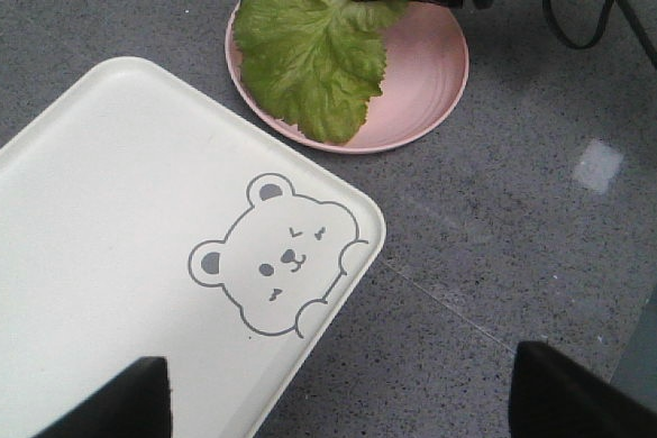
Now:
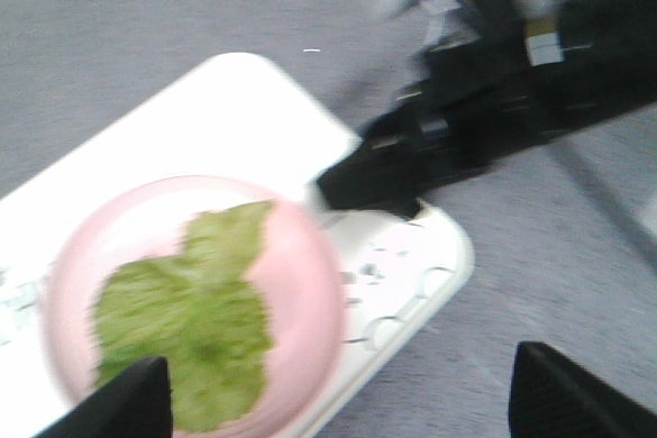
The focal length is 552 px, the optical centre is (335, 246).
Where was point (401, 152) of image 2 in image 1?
moved
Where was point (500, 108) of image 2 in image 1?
moved
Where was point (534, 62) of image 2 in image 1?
moved
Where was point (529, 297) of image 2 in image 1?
[450, 281]
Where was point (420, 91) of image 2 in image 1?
moved
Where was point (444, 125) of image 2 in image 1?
moved
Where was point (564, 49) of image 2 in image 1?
moved
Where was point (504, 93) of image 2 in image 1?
moved
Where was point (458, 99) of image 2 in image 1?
moved
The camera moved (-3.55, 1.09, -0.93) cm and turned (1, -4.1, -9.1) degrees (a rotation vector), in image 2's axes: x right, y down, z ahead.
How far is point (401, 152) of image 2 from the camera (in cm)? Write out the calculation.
In image 1: it moved, so can't triangulate
Estimated depth ≈ 27.1 cm
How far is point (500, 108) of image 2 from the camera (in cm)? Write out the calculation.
In image 1: it moved, so can't triangulate
Estimated depth ≈ 25.5 cm
